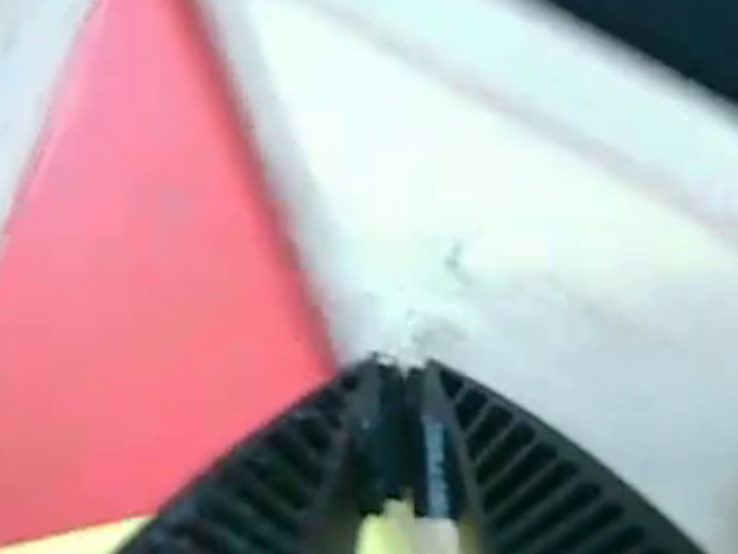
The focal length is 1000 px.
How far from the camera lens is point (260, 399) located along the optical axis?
5.06 inches

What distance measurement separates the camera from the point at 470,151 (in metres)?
0.115

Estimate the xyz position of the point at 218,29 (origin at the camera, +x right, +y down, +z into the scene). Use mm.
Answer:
(-17, -27, 113)

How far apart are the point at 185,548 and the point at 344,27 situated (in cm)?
5.7

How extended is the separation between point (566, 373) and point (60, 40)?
7.0cm

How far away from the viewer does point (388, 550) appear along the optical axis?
0.136 meters

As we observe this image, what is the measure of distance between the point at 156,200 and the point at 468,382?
42 mm

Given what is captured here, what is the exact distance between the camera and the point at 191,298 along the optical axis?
0.408 feet

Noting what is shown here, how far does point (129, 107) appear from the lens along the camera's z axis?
11.6cm

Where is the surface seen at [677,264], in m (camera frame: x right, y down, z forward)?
(0.036, -0.001, 0.116)

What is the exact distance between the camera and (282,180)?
119 mm

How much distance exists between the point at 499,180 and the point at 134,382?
0.052 meters

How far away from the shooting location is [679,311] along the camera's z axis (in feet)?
0.389

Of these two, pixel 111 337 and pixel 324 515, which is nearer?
pixel 324 515

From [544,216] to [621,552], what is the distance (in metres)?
0.040

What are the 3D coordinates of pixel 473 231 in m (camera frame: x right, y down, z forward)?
(0.012, -0.005, 0.119)

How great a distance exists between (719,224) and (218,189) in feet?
0.191

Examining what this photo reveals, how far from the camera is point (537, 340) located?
12.3cm

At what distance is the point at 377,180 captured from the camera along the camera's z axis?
0.118m
